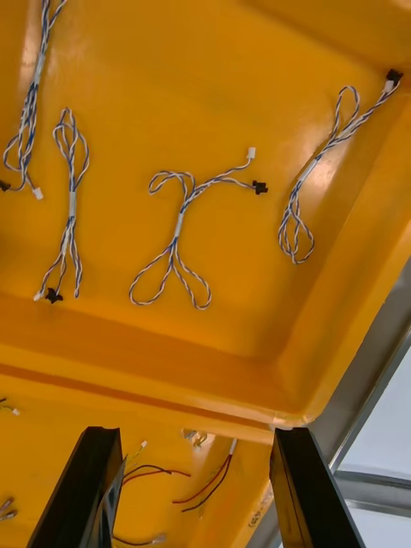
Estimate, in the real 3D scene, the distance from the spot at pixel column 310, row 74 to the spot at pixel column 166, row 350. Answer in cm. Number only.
24.8
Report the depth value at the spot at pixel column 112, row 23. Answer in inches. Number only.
9.0
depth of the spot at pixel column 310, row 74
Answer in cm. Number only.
25.2
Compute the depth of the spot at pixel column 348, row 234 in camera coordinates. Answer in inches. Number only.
11.3
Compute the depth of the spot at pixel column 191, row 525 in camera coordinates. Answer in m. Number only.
0.401
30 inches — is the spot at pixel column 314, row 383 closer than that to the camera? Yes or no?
yes
